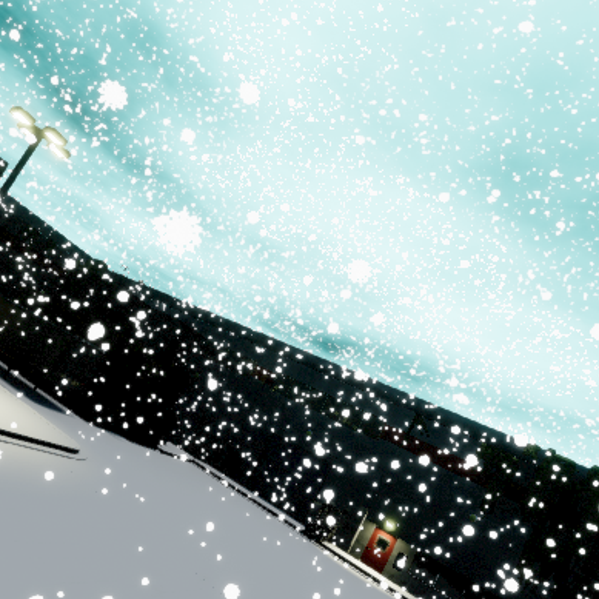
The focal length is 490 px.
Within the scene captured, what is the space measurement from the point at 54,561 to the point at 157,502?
30.3 ft

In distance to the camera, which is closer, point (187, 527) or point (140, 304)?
point (187, 527)

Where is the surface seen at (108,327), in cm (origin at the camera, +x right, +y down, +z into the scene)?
(-1226, 190, 3034)

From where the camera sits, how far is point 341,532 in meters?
30.5

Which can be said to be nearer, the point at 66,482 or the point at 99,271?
the point at 66,482

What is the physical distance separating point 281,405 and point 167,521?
20.2 metres

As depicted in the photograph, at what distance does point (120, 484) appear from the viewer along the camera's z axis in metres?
17.5

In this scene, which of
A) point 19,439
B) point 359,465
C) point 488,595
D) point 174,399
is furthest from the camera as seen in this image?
point 174,399

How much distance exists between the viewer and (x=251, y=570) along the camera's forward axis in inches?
626

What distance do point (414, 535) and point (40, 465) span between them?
23.1 meters

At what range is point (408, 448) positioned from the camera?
3181 centimetres

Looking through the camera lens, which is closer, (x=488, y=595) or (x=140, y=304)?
(x=488, y=595)

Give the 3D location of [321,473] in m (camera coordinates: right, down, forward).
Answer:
(1.39, 12.10, 33.12)

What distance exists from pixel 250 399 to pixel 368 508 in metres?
11.7

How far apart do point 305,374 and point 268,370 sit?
9.77 feet

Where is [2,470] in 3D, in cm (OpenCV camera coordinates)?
(-803, 465, 1217)

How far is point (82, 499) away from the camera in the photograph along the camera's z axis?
1344 centimetres

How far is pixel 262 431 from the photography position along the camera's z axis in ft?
117

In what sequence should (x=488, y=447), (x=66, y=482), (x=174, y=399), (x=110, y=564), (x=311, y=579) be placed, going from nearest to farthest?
1. (x=110, y=564)
2. (x=66, y=482)
3. (x=311, y=579)
4. (x=488, y=447)
5. (x=174, y=399)

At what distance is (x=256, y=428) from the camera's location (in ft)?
118

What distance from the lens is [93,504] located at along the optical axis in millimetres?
13565

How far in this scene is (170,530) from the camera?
50.0 ft

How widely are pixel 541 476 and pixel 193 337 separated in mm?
22974
